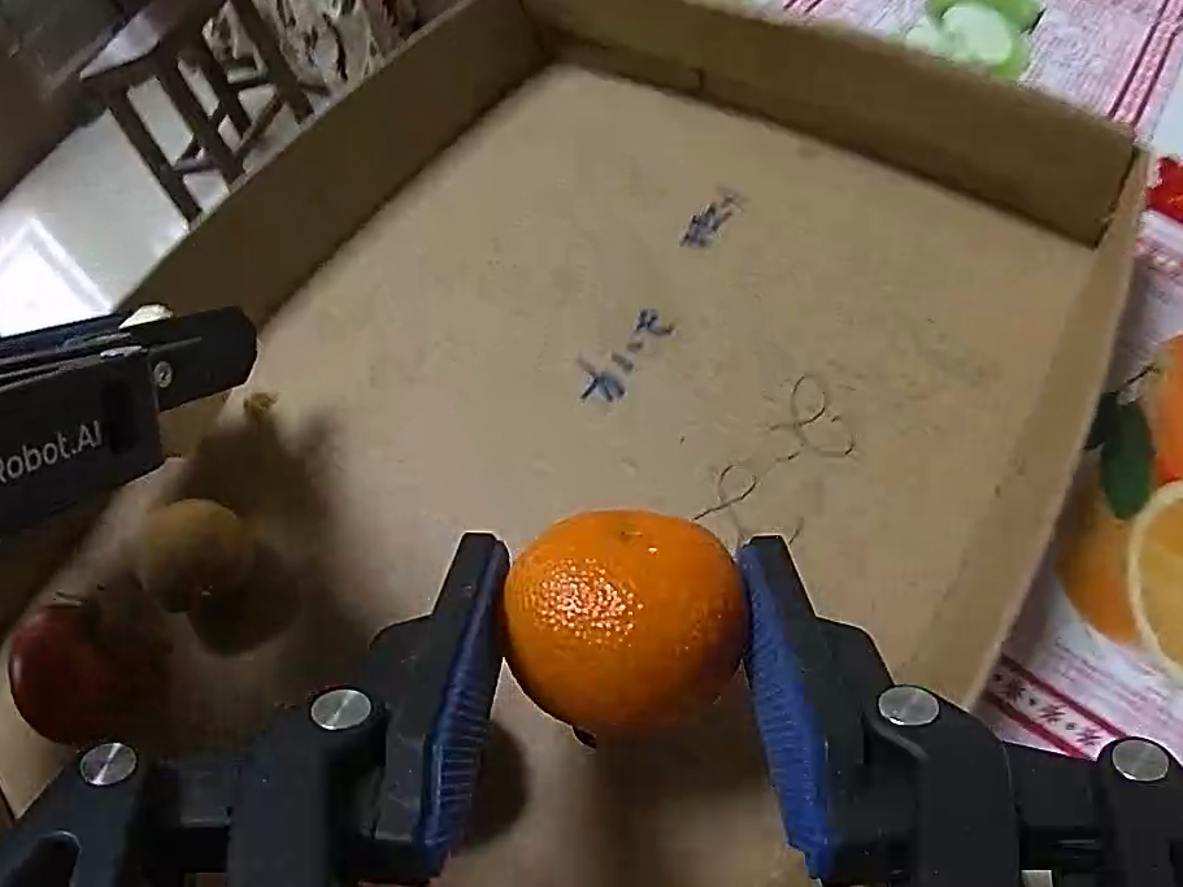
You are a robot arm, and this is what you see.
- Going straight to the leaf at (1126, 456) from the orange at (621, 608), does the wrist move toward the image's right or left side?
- Right.
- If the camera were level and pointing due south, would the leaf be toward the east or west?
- West.
